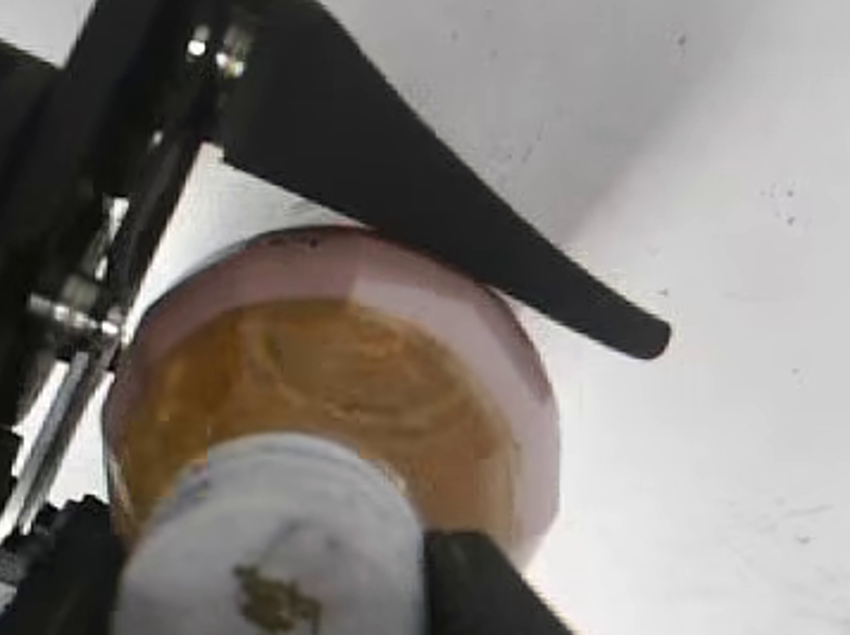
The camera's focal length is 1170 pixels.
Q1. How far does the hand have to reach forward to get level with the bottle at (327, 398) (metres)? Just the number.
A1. 0.022

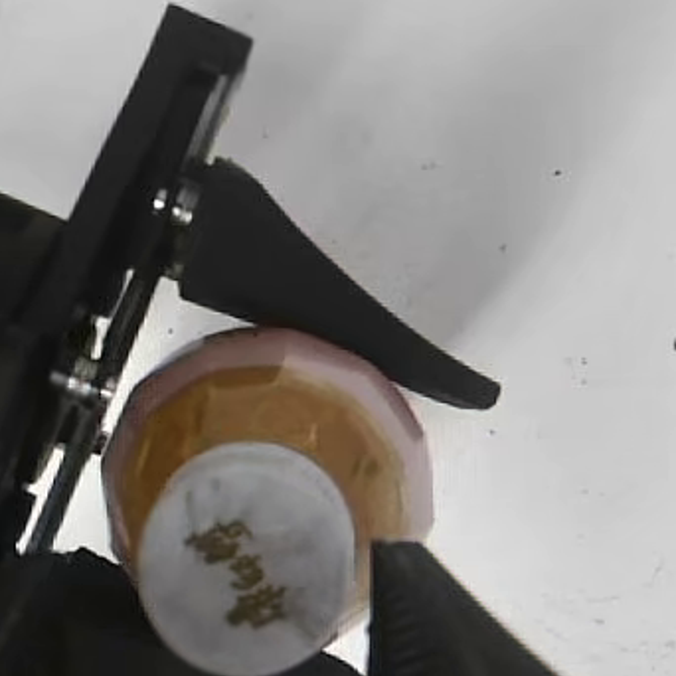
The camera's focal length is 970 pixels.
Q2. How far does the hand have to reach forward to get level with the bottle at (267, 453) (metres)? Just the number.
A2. 0.013

